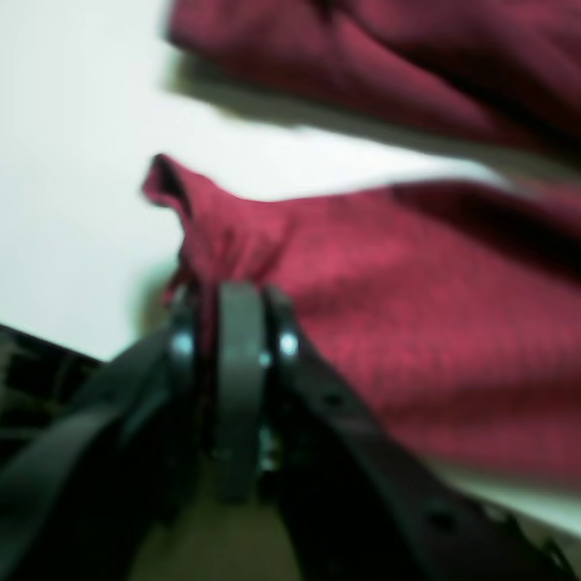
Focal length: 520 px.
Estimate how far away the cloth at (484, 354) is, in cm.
13.6
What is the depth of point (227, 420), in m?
0.100
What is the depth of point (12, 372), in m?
0.926
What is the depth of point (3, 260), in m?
0.169
